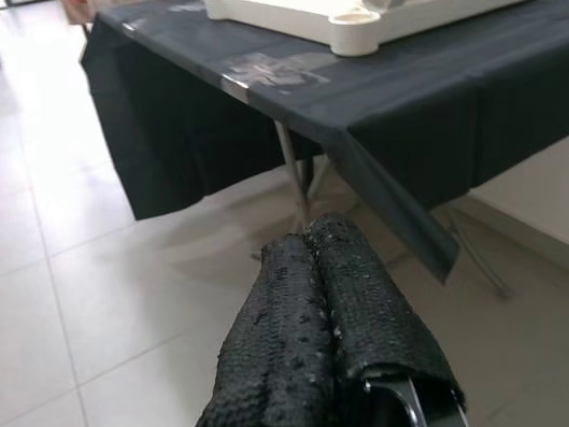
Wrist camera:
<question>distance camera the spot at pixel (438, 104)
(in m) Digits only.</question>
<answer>0.359</answer>
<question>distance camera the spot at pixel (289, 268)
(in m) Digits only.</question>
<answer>0.077</answer>
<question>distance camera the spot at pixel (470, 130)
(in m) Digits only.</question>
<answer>0.386</answer>
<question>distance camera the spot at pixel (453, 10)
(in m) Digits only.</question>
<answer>0.536</answer>
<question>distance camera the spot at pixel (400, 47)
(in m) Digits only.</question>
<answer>0.482</answer>
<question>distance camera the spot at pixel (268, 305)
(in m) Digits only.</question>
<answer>0.069</answer>
